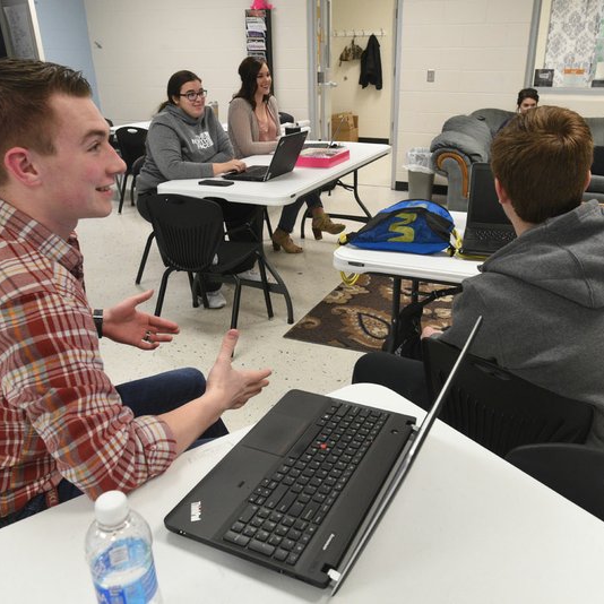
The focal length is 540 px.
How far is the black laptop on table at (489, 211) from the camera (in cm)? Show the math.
Edge pixels: (487, 163), (474, 257)
True size ≈ 35.8 cm
Apparent size = sqrt((487 - 474)^2 + (257 - 163)^2) = 95 px
Depth = focal length * true size / apparent size = 540 * 35.8 / 95 = 203.5 cm
